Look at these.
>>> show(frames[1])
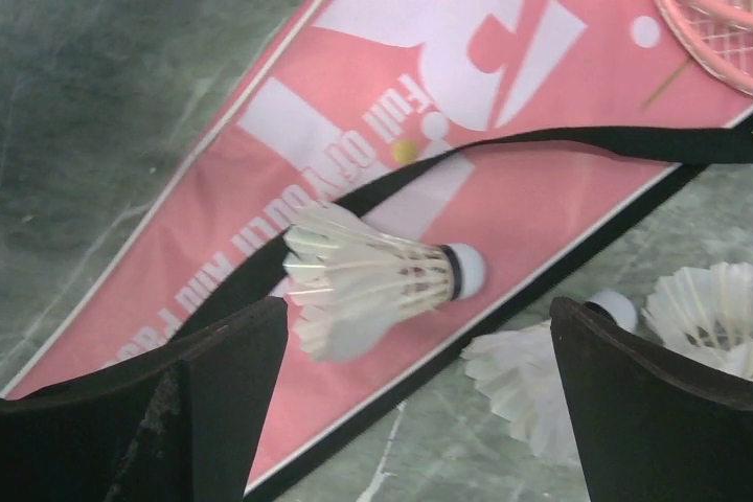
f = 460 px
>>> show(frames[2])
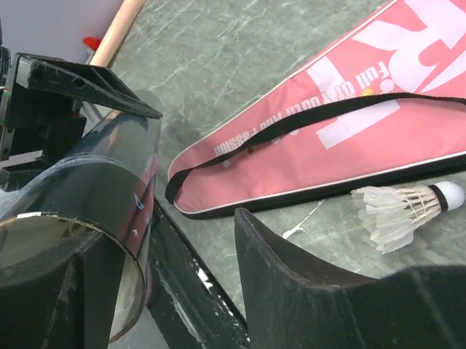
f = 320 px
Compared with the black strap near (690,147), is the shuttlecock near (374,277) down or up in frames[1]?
down
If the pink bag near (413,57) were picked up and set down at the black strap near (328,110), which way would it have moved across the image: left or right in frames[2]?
left
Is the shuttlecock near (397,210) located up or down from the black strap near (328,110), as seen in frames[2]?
down
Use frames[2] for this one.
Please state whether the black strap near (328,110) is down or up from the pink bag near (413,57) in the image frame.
down
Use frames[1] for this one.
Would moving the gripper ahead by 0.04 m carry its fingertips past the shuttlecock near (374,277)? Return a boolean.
True
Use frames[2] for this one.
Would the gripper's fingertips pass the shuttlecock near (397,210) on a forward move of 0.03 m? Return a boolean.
False
